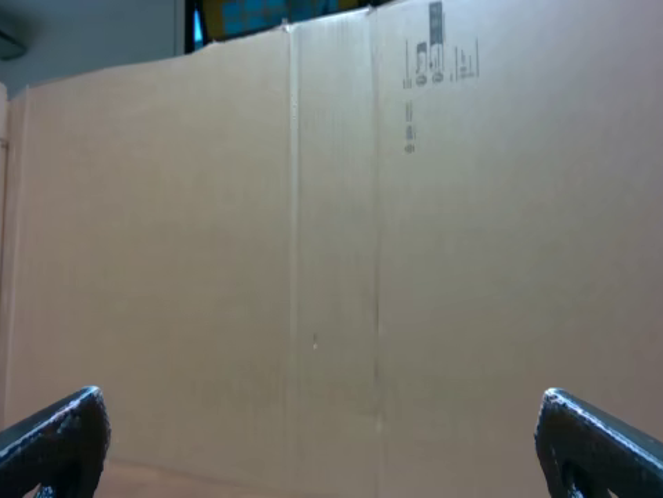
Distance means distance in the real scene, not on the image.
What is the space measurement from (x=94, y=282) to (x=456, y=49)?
0.766 meters

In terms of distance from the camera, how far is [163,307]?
801 millimetres

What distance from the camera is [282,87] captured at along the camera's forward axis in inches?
29.16

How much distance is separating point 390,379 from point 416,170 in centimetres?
30.8

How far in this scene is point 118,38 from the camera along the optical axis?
193.4 cm

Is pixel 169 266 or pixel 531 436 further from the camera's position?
pixel 169 266

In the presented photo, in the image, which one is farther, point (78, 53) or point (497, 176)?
point (78, 53)

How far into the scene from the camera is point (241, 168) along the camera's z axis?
0.762 m

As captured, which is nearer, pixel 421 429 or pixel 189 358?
pixel 421 429

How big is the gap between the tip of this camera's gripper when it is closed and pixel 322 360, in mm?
616

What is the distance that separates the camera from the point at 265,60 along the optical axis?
2.475 ft

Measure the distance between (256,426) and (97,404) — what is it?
0.687 m

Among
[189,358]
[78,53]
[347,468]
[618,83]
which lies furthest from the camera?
[78,53]

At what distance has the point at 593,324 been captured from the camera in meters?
0.574

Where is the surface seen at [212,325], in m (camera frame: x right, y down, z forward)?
(-0.205, 0.131, 0.765)

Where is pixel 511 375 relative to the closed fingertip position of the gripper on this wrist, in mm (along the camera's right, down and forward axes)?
(243, 135, 509)

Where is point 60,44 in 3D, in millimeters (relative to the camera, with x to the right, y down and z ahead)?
(-1288, -967, 2071)

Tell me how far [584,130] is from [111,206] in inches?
31.84

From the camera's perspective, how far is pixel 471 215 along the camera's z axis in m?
0.631

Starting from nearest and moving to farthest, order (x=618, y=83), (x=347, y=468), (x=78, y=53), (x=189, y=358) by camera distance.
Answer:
1. (x=618, y=83)
2. (x=347, y=468)
3. (x=189, y=358)
4. (x=78, y=53)

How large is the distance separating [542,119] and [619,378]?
1.130ft

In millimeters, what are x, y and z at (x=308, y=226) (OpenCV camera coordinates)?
(-37, -36, 715)

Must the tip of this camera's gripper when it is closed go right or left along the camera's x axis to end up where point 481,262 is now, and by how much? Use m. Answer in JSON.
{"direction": "right", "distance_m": 0.209}

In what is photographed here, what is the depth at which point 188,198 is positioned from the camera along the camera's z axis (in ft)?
2.613

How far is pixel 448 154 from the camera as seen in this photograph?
646 millimetres

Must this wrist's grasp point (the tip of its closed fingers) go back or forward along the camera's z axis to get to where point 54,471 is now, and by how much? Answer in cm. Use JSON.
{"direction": "back", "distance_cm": 1.8}

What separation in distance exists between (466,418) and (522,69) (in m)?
0.483
